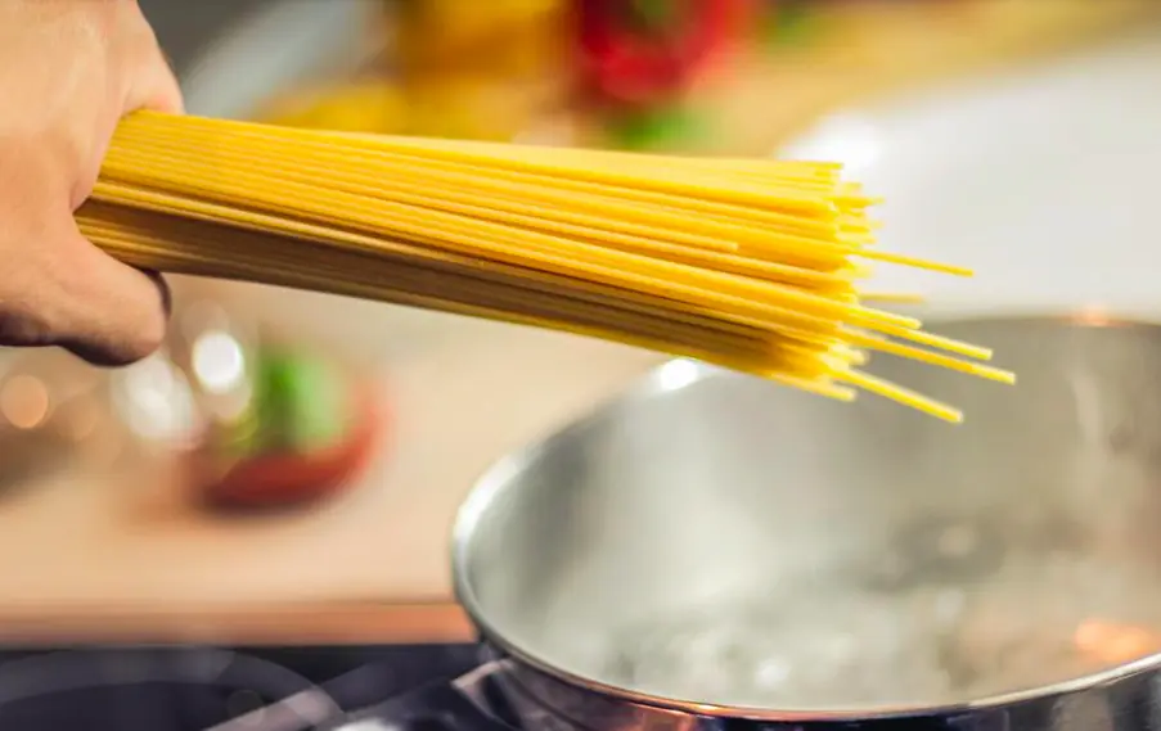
[INFO] the bundle of dry spaghetti near column 527, row 242 distance from the point at column 91, row 305: 8.7 centimeters
[INFO] depth of the bundle of dry spaghetti: 42.4 centimeters
[INFO] depth at the point at column 18, row 301: 42.1 centimeters
[INFO] the point at column 91, row 305 distance to camera: 43.2 centimeters
[INFO] lens-to-point at column 323, row 159 distance: 43.5 centimeters
